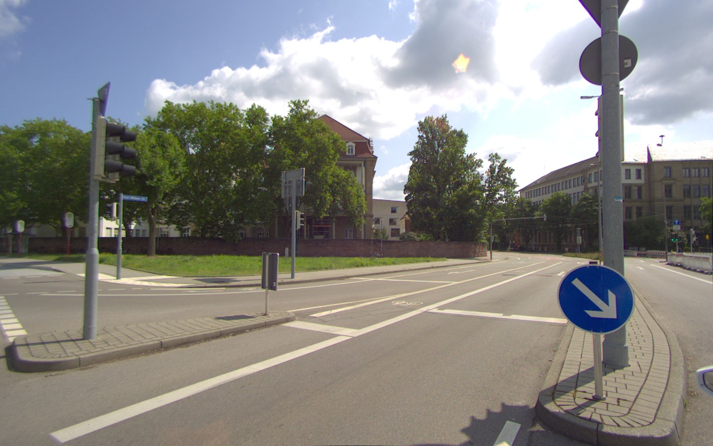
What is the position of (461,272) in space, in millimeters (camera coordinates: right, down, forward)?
(5551, 2464, 19809)

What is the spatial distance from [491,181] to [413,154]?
1300 cm

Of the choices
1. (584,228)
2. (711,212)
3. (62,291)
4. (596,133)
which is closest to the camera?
(596,133)

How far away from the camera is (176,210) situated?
4608 centimetres

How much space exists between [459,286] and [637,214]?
269 ft

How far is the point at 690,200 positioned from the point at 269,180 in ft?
294

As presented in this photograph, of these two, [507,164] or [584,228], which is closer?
[507,164]

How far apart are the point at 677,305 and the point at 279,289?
1093cm

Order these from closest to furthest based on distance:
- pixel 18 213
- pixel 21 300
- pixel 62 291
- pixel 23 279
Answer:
pixel 21 300
pixel 62 291
pixel 23 279
pixel 18 213

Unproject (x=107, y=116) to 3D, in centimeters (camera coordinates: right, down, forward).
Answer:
(-394, -164, 572)

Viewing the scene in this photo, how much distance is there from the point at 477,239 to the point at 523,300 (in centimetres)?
5070

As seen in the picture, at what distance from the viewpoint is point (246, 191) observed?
42.0m

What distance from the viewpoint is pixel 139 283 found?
13.4 m

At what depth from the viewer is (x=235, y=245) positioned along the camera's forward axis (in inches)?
1846

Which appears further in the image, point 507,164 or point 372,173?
point 372,173

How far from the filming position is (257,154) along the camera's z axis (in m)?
42.7

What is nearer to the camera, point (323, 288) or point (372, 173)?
point (323, 288)

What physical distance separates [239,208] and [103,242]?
2206 cm

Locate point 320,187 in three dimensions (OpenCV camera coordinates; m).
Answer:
(-5.10, -4.75, 47.92)

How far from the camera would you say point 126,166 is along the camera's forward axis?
5.72 m

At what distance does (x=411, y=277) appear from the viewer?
57.1 feet

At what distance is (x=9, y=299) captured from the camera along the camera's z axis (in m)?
9.26

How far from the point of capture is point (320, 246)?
153ft
